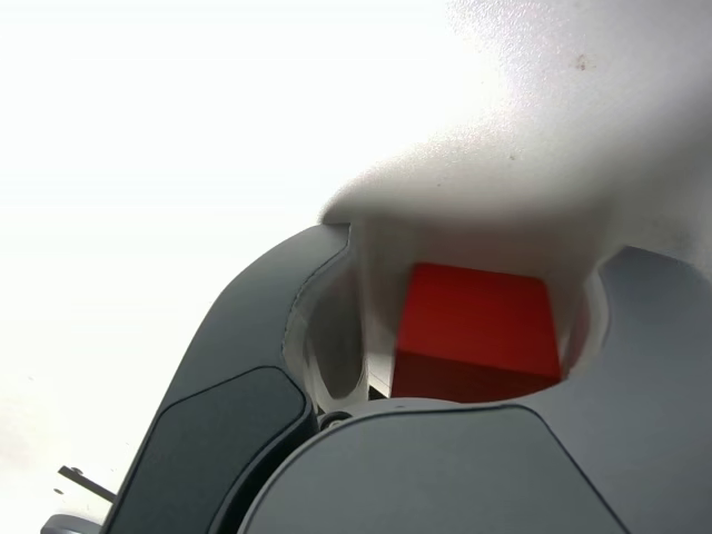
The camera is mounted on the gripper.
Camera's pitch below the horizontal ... 52 deg
